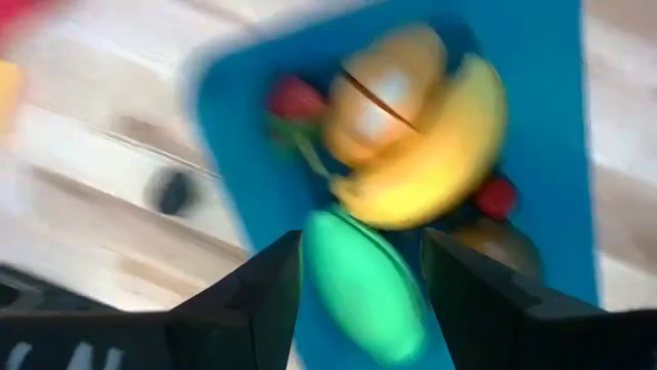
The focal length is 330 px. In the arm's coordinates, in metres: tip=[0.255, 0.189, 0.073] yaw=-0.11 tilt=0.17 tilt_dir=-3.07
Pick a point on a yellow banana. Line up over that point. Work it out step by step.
Yellow banana: pixel (441, 163)
Where the gripper would land: (376, 186)
Gap right in the image ≈ 0.029 m
Gap up in the image ≈ 0.013 m
Image right, in the arm's axes = (cos(yaw), sin(yaw)) = (cos(-0.11), sin(-0.11)) = (0.994, -0.110)
Image up, in the arm's axes = (-sin(yaw), cos(yaw)) = (0.110, 0.994)
Move = gap right × image right + gap up × image up = 0.029 × (0.994, -0.110) + 0.013 × (0.110, 0.994) = (0.030, 0.010) m
New position = tip + move = (0.255, 0.189) + (0.030, 0.010) = (0.285, 0.199) m
Distance to move = √(0.030² + 0.010²) = 0.032 m
Lined up before the move (within 0.02 m)? 0.032 ≥ 0.02, so no
